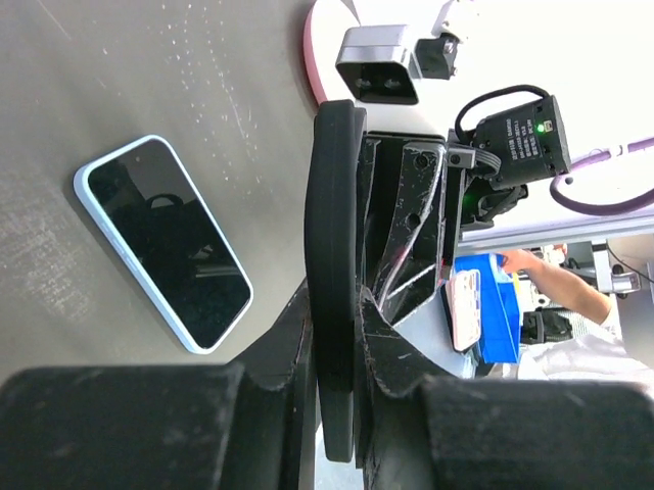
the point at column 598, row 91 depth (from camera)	64 cm
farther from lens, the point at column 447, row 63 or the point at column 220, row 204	the point at column 220, row 204
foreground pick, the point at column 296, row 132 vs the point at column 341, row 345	the point at column 341, row 345
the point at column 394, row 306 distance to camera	24 cm
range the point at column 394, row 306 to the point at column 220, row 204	18 cm
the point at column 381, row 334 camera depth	10 cm
